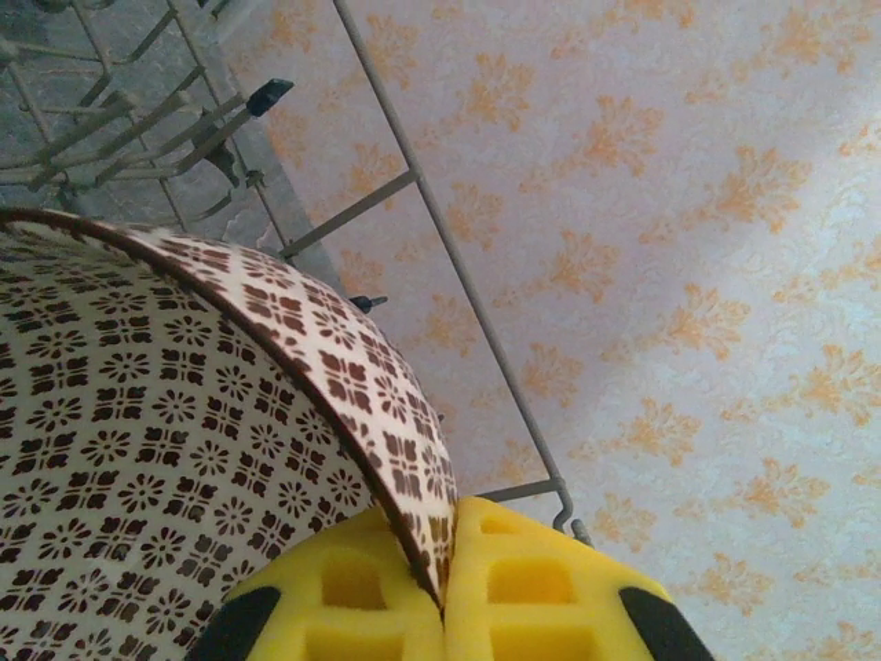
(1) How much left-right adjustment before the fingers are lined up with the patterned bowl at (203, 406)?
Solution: Left: 5.6 cm
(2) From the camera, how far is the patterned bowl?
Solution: Approximately 12.4 cm
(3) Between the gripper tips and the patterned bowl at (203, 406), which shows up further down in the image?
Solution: The gripper tips
